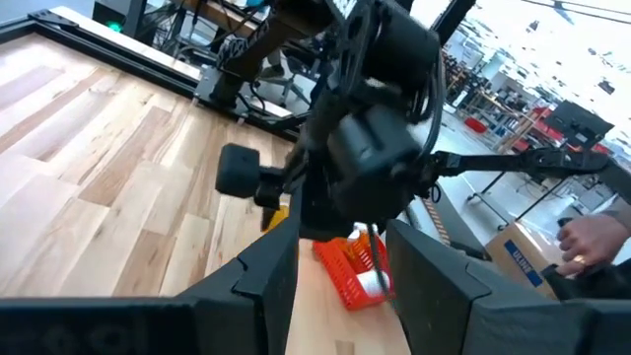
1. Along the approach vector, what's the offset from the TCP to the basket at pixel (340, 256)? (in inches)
roughly 12.9 in
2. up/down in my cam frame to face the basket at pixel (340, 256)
down
